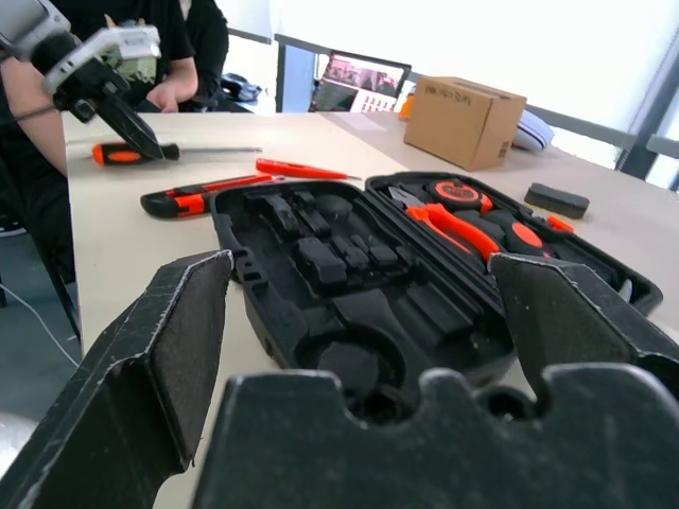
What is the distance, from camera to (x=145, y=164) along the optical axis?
478 mm

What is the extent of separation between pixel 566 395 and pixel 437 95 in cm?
61.0

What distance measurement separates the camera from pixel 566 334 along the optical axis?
0.234 feet

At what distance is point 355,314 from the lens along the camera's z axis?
0.251 m

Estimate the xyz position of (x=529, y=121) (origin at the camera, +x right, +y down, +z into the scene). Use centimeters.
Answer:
(32.5, -21.6, 69.2)

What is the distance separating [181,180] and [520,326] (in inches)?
16.86

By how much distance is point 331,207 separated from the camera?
1.270ft

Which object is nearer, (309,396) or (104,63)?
(309,396)

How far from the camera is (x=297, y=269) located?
308 millimetres

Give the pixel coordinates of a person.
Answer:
[181,44]

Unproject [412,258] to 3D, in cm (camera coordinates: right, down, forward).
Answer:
(5.8, 0.5, 31.0)

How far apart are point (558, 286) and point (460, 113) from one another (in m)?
0.557

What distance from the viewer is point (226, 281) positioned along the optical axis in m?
0.099

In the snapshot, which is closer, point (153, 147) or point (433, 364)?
point (433, 364)

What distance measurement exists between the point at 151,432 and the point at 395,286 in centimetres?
24.8

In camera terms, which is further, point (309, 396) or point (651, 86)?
point (651, 86)

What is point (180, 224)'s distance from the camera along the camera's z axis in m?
0.373

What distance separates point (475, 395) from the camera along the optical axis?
50 mm
